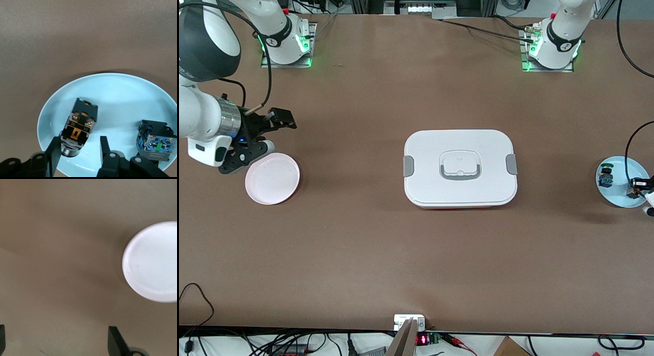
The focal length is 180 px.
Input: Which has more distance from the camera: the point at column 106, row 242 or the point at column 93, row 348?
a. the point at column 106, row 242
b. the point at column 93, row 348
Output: b
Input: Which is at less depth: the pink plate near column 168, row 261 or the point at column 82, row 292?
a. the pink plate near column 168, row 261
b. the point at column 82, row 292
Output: a
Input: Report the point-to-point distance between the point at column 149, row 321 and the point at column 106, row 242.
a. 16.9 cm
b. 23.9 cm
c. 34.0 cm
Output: b
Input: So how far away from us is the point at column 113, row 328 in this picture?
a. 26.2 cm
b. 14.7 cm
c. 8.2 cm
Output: b
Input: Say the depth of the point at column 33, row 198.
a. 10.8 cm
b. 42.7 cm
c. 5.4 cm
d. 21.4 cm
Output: b
